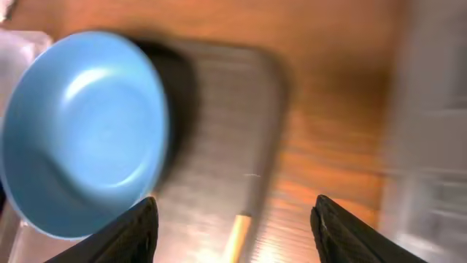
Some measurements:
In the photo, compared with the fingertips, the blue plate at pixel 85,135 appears higher.
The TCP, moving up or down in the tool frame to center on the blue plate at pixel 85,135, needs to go 2.0 inches down.
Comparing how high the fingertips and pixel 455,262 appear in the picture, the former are higher.
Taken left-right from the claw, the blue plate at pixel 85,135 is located 6.9 inches left.
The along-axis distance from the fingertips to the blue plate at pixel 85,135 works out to 7.1 inches.
